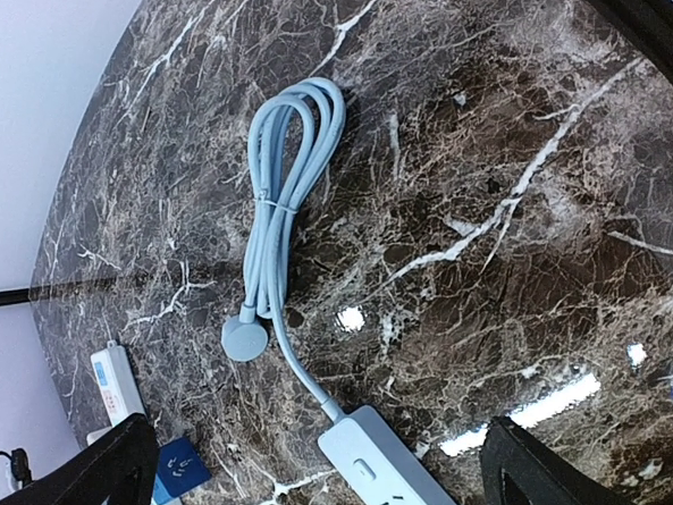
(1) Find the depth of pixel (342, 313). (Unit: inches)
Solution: 10.6 in
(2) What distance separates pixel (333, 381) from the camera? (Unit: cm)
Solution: 27.8 cm
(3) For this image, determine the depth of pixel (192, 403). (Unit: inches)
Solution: 15.1 in
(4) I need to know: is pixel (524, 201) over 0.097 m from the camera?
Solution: yep
